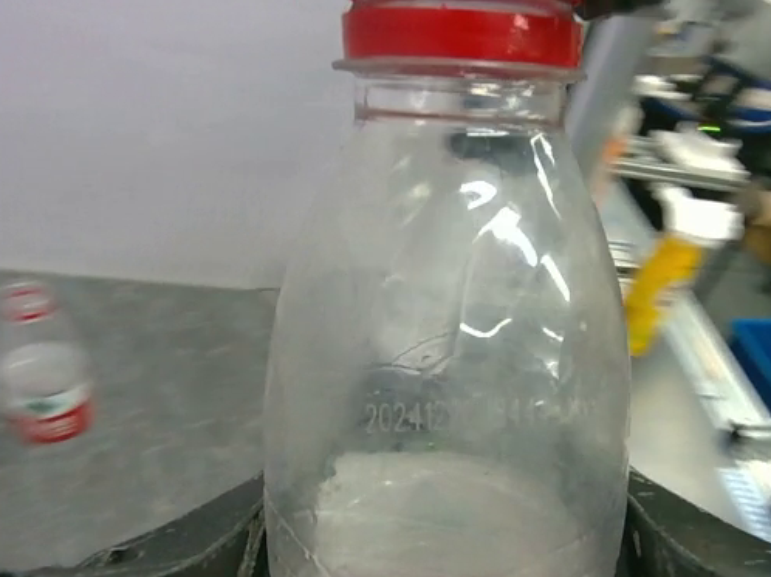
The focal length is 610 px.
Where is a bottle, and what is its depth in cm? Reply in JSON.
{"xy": [449, 387], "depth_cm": 7.7}
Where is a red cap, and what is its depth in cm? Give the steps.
Pixel: (452, 27)
Endpoints: (344, 27), (581, 27)
Span in pixels = 581 - 344 = 237 px
Actual span ≈ 3.0 cm
Distance = focal length × actual span / span in pixels = 610 × 3.0 / 237 = 7.7 cm
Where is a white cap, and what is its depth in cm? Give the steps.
Pixel: (703, 223)
Endpoints: (662, 207), (739, 233)
Span in pixels = √((739 - 662)² + (233 - 207)²) = 81 px
Actual span ≈ 9.3 cm
Distance = focal length × actual span / span in pixels = 610 × 9.3 / 81 = 70.0 cm
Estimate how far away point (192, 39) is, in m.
0.592
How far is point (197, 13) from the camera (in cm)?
57.6
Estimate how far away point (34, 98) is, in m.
0.601
